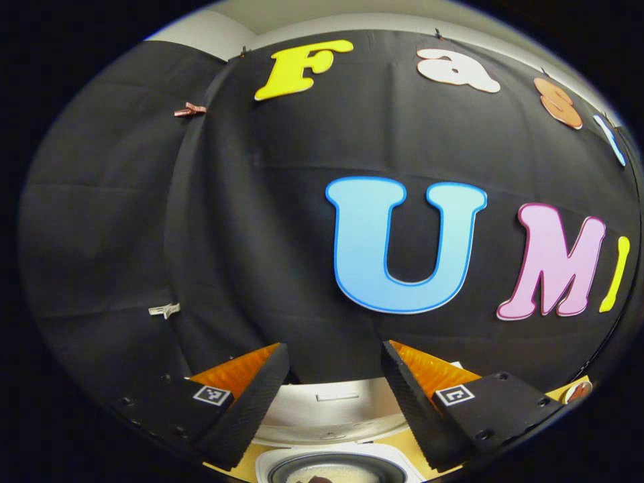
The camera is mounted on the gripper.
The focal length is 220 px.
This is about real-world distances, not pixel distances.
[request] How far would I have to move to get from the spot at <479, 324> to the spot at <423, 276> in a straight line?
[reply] about 18.7 cm
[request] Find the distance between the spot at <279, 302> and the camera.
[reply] about 47.4 cm
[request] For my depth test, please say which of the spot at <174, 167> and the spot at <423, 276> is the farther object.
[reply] the spot at <174, 167>
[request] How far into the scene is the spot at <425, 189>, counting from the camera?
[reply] about 38.0 cm
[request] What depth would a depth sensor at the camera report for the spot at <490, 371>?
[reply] about 30.2 cm
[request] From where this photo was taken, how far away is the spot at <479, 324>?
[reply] about 33.3 cm
